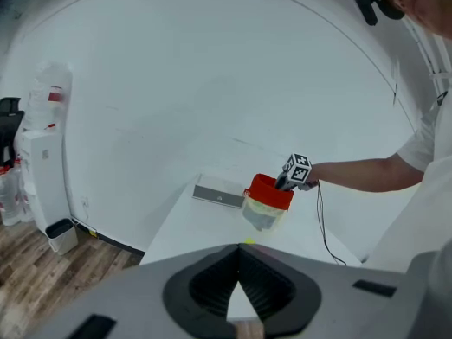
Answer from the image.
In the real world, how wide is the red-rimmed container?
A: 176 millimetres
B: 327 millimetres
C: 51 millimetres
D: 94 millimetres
A
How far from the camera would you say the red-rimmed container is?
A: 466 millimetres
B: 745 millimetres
A
